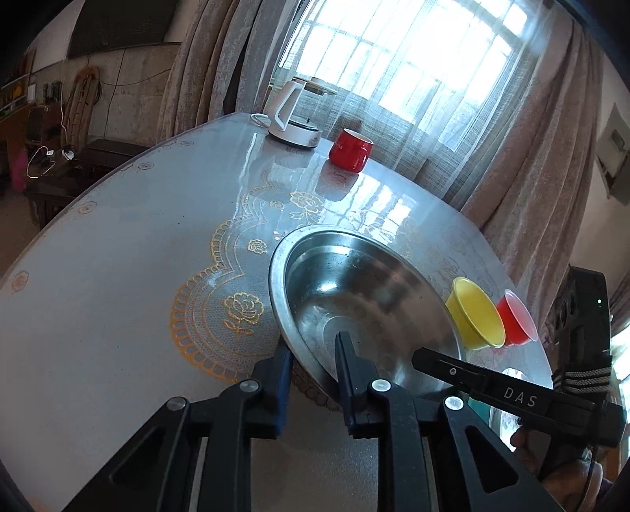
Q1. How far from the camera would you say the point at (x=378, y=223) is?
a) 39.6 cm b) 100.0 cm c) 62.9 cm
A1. a

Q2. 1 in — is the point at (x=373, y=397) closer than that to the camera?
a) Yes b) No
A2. b

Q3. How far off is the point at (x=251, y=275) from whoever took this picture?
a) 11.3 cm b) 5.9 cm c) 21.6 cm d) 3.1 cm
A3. c

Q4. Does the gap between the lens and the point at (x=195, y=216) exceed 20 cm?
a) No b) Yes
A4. b

